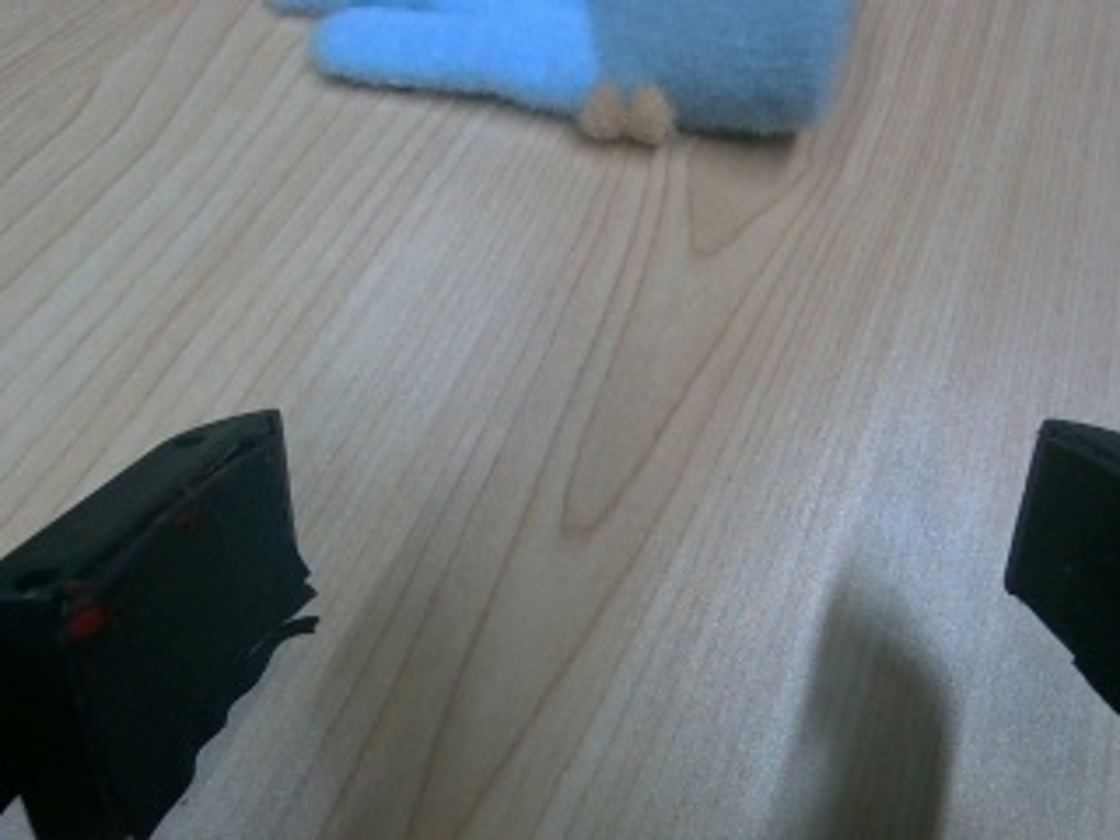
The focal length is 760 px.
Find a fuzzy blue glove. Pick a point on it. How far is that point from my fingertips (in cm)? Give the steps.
Where the fingertips would meet: at (645, 471), depth: about 11.4 cm
Fuzzy blue glove: at (638, 64), depth: about 14.4 cm
Ahead = object depth - fingertip depth = 14.4 - 11.4 = 3.0 cm
Right of the fingertips: about 0.1 cm
Down from the fingertips: about -7.5 cm
Total distance = sqrt(ahead^2 + right^2 + down^2) = sqrt(3.0^2 + 0.1^2 + (-7.5)^2) = 8.1 cm
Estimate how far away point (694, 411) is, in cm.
12.4
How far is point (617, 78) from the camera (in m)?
0.147
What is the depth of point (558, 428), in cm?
12.2
